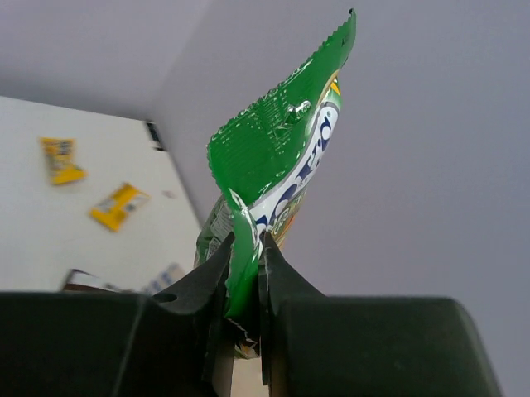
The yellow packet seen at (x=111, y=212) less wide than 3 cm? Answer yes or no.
no
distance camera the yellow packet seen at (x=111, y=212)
about 68.6 cm
